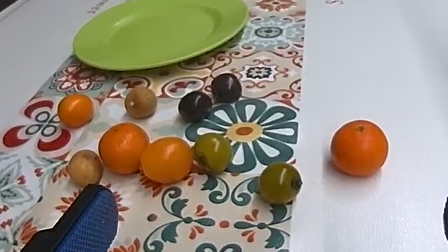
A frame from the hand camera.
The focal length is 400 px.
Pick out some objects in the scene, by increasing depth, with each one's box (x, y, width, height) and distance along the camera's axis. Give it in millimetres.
orange tangerine: [330, 120, 58, 56], 260 mm
orange tangerine: [98, 122, 52, 52], 267 mm
dark purple grape: [178, 91, 35, 31], 325 mm
dark purple grape: [211, 73, 32, 30], 348 mm

